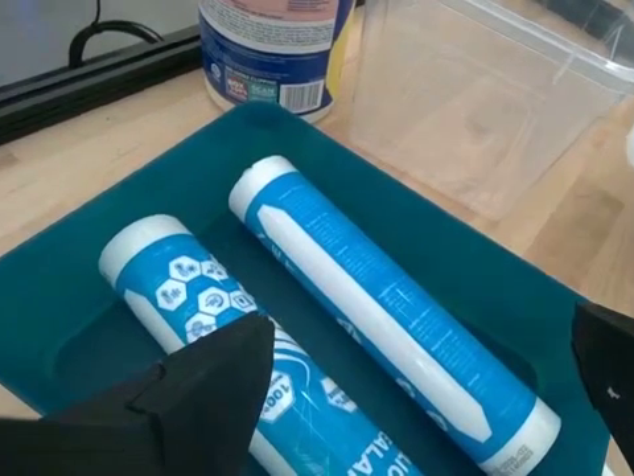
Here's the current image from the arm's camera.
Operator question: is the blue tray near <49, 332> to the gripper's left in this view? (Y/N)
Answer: Y
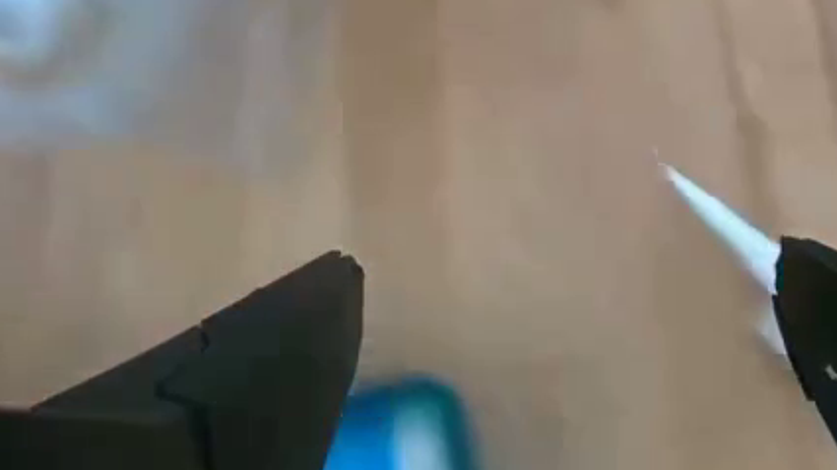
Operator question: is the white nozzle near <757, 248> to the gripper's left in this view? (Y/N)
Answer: N
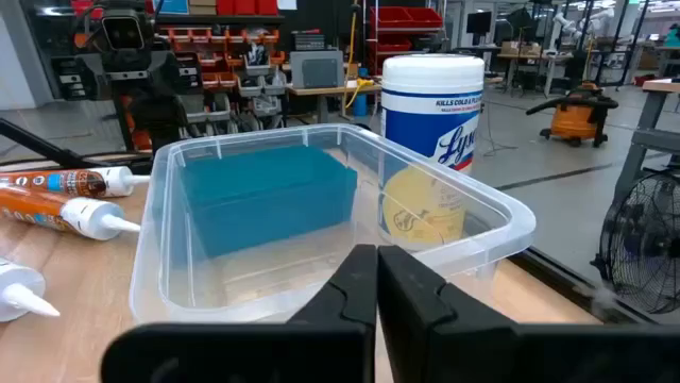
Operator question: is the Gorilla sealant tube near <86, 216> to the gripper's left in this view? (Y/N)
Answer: Y
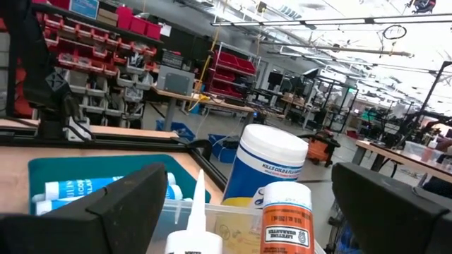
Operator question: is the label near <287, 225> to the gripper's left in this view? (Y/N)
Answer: N
